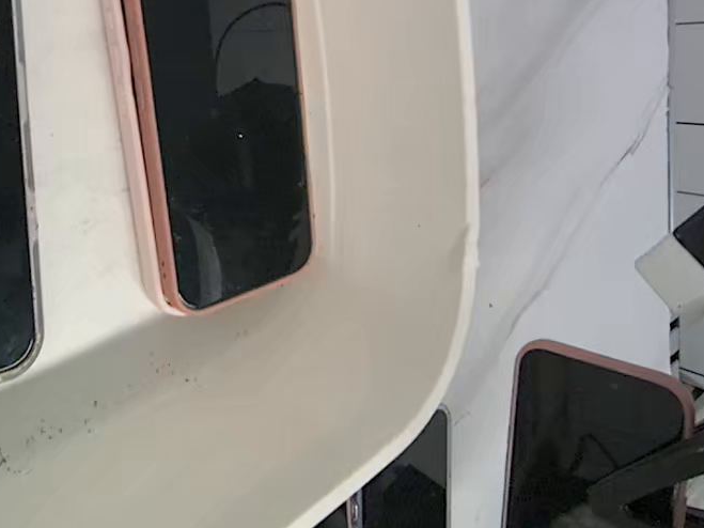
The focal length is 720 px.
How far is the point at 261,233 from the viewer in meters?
0.310

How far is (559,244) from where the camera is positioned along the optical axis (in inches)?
21.16

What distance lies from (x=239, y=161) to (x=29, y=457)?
13.6cm

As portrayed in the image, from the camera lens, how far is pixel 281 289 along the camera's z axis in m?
0.338

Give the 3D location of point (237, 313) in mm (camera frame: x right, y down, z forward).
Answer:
(-53, 20, 326)

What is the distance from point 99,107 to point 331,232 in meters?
0.128

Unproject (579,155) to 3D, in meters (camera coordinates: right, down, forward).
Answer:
(0.149, -0.074, 0.539)

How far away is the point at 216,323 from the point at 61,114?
0.115 m

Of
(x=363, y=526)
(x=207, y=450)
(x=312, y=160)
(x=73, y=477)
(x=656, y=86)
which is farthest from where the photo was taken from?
(x=656, y=86)

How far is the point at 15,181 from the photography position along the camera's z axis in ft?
0.749

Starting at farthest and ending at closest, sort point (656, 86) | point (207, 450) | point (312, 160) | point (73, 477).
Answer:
1. point (656, 86)
2. point (312, 160)
3. point (207, 450)
4. point (73, 477)

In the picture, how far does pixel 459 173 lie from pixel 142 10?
5.53 inches

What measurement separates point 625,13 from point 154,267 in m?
0.418

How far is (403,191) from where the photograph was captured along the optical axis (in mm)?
322

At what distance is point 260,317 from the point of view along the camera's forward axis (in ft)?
1.090

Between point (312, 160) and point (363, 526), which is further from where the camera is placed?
point (363, 526)

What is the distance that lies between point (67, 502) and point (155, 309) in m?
0.076

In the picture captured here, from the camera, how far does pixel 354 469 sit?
29.4 cm

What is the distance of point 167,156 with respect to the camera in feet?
0.875

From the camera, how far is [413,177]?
1.041ft

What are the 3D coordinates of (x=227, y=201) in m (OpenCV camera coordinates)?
(-0.052, -0.024, 0.293)

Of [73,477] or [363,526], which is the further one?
[363,526]
